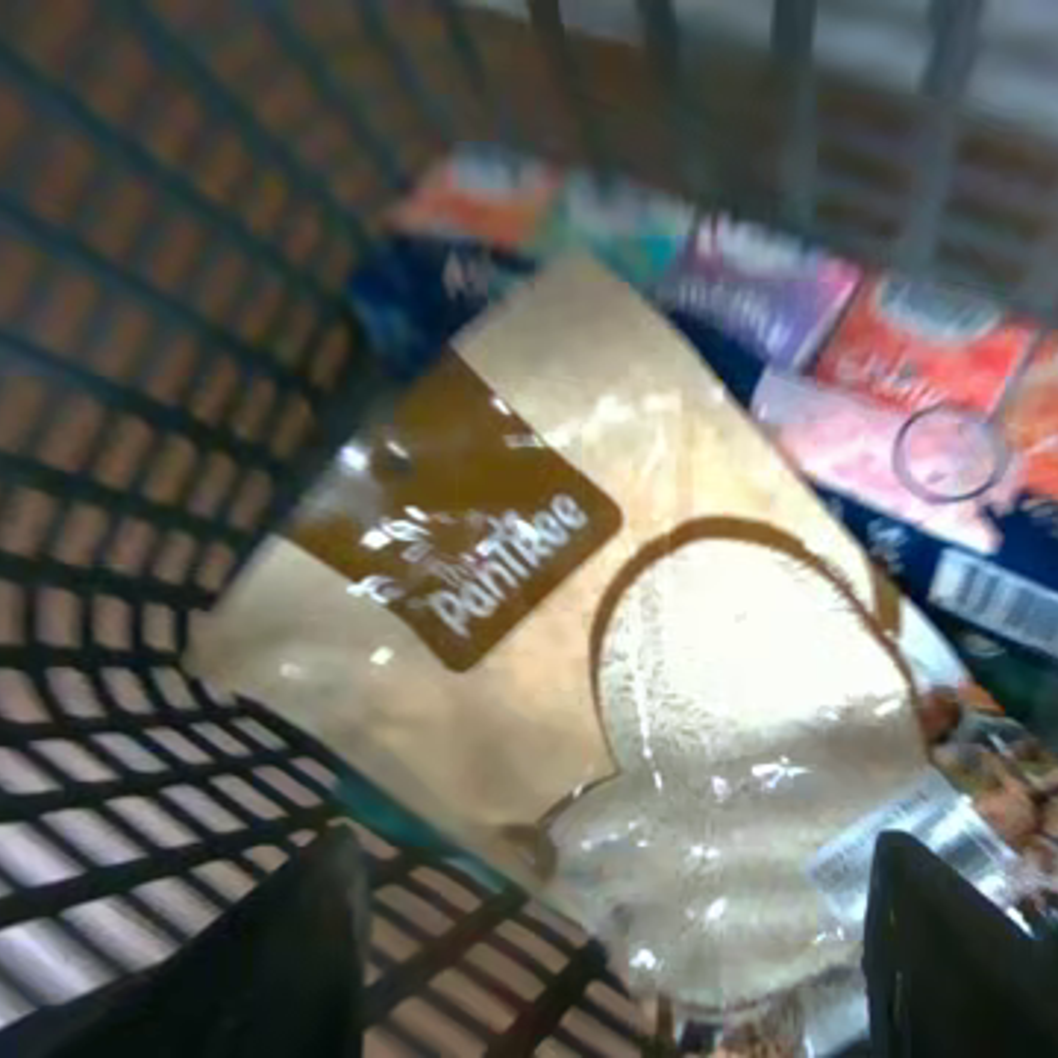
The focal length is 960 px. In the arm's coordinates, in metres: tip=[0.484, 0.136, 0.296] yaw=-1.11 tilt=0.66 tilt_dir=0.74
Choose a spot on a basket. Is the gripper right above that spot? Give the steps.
Basket: at (36, 204)
Where the gripper would land: (751, 782)
Gap right in the picture ~ -0.201 m
Gap up in the picture ~ 0.162 m
Picture right, in the arm's axes = (cos(yaw), sin(yaw)) = (cos(-1.11), sin(-1.11)) = (0.445, -0.896)
Picture up, in the arm's axes = (-sin(yaw), cos(yaw)) = (0.896, 0.445)
Move = gap right * picture right + gap up * picture up = -0.201 * (0.445, -0.896) + 0.162 * (0.896, 0.445) = (0.056, 0.252) m
New position = tip + move = (0.484, 0.136) + (0.056, 0.252) = (0.540, 0.388) m
Length of the move = sqrt(0.056**2 + 0.252**2) = 0.258 m
Lined up (within 0.02 m)? 0.258 >= 0.02, so no
